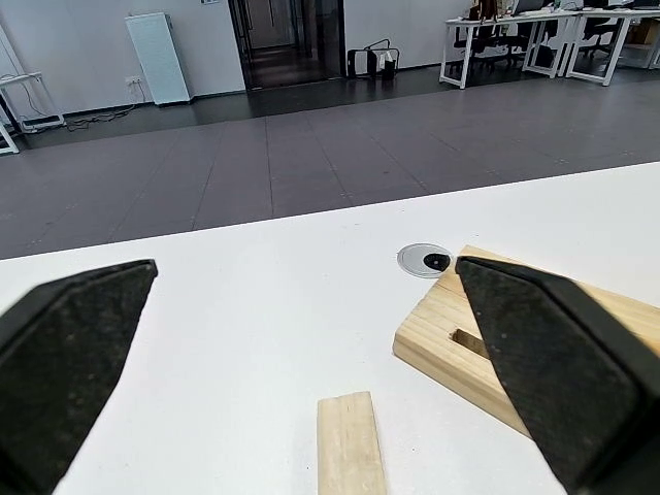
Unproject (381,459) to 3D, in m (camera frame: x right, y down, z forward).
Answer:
(0.032, 0.124, 0.196)

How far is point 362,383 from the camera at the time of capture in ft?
0.797

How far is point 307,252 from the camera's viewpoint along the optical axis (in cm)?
40.2

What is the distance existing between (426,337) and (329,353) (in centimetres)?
8.3

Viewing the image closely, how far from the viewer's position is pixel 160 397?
0.825 feet

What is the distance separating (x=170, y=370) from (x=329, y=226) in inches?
10.52

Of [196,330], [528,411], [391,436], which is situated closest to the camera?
[528,411]

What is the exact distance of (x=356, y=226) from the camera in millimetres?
441

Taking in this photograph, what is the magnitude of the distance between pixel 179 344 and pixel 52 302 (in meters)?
0.260

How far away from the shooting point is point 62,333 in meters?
0.062

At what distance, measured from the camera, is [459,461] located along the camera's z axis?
192 millimetres

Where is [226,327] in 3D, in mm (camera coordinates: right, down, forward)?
(-103, 65, 309)

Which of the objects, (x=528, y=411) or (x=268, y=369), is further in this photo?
(x=268, y=369)

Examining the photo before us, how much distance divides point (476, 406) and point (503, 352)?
0.569 feet

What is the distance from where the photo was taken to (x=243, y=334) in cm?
29.9

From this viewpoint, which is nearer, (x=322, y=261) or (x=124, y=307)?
(x=124, y=307)

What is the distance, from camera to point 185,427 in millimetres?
229
